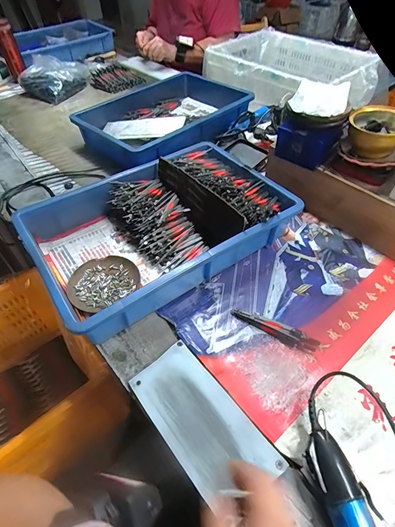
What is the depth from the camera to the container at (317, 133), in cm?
57.5
